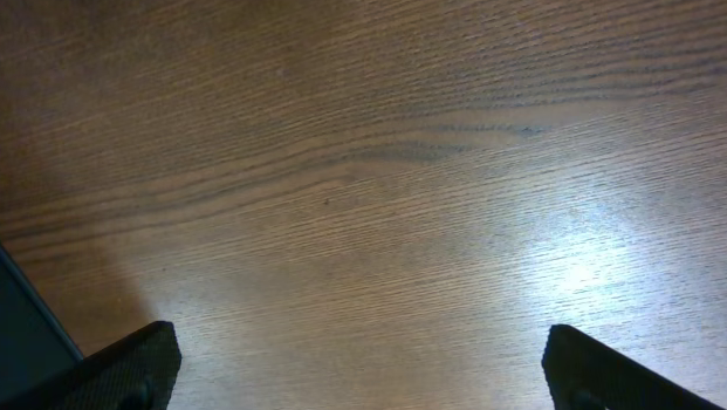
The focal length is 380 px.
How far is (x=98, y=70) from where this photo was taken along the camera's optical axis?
7.51 inches

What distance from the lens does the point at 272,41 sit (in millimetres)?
180

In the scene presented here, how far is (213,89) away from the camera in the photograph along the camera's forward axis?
19.0cm

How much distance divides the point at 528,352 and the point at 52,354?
0.317m

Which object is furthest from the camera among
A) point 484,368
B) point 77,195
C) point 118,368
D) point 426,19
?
point 484,368

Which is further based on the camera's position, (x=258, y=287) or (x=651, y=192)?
(x=258, y=287)

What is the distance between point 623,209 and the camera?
20.1cm

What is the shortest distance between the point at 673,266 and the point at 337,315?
196 millimetres

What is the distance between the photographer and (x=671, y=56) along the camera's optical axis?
6.73 inches

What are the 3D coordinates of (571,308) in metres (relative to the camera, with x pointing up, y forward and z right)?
(-0.062, 0.228, 0.125)

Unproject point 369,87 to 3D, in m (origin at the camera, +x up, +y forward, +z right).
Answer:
(0.057, 0.185, 0.003)

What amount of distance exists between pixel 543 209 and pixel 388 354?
0.443 feet

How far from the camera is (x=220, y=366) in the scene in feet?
0.878

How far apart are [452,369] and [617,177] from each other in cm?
15.5

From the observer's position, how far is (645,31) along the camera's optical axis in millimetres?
168

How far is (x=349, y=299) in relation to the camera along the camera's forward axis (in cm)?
23.7

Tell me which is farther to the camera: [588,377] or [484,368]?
[484,368]

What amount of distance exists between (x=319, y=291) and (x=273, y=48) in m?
0.140

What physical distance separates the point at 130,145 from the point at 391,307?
17.7cm

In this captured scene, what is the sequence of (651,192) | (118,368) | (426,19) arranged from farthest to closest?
(651,192), (426,19), (118,368)

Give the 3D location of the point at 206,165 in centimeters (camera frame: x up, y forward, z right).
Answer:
(2.2, 20.7, -8.6)

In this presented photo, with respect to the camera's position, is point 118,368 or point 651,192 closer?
point 118,368

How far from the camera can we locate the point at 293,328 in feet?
0.818
